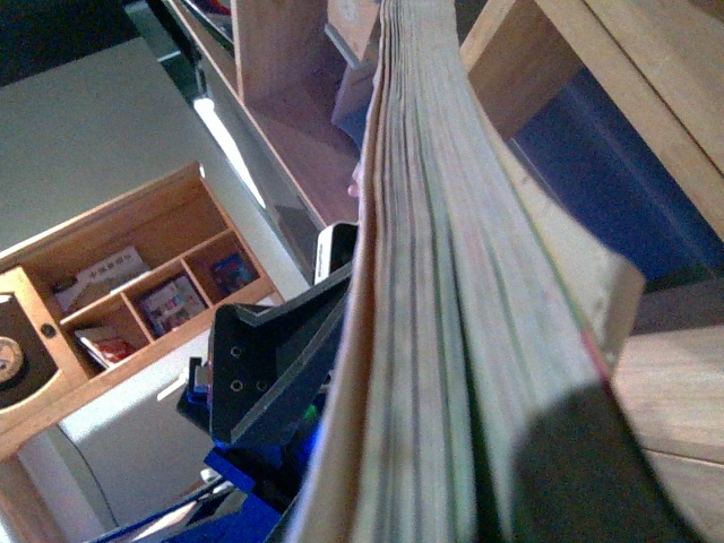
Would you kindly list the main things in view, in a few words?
Wooden shelves, books, black device, pale striped object
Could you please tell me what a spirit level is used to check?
Whether a surface is level or plumb
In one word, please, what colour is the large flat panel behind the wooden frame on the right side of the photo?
Blue
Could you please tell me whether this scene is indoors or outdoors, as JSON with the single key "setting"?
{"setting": "indoors"}
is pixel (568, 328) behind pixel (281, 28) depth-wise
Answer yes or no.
No
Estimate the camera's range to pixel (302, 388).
About 7.0in
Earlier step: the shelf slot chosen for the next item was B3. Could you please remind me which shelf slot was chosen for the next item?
The shelf slot chosen was B3.
